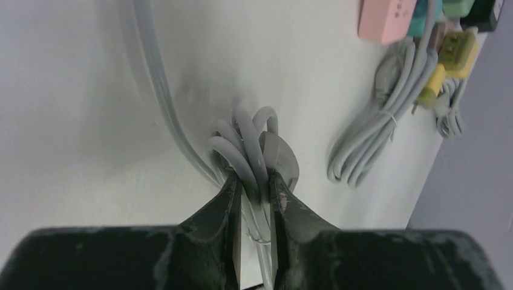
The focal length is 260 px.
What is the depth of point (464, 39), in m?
0.285
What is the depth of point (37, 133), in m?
0.120
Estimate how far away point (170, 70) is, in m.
0.148
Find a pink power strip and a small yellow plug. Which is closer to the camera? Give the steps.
Pink power strip: at (385, 18), depth ~ 21.7 cm
Small yellow plug: at (426, 99), depth ~ 29.8 cm
Depths: 21.7 < 29.8
Closer: pink power strip
